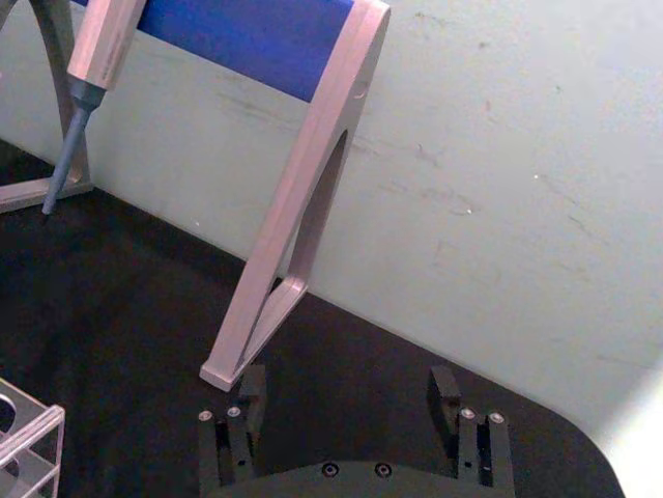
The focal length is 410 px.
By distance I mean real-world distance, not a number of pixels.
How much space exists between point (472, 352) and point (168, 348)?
29.7cm

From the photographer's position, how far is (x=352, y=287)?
0.44 meters

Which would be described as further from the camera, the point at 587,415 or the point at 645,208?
the point at 587,415

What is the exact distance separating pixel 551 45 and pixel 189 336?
1.214 ft

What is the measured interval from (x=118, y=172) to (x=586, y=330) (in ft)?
1.72

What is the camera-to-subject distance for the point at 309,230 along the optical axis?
0.38m

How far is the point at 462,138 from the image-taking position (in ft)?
1.18

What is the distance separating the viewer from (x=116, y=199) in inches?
18.68

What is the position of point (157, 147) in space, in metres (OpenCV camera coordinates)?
(-0.189, -0.112, 0.448)

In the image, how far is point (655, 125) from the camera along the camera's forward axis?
318 mm

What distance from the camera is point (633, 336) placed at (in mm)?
377

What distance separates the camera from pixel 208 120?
0.42m

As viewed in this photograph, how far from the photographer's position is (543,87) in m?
0.33

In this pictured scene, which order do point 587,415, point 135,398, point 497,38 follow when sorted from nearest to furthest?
point 135,398, point 497,38, point 587,415

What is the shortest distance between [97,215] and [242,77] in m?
0.21

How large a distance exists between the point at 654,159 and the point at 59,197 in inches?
22.05

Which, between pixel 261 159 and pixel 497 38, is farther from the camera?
pixel 261 159

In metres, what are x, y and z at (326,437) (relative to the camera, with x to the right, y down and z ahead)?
(-0.002, 0.135, 0.293)

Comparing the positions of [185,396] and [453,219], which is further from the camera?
[453,219]

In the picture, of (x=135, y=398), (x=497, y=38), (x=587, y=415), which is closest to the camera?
(x=135, y=398)

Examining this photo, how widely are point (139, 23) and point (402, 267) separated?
0.989 ft

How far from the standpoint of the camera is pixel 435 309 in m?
0.42

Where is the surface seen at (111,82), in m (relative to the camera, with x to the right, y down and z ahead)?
(-0.147, -0.112, 0.273)
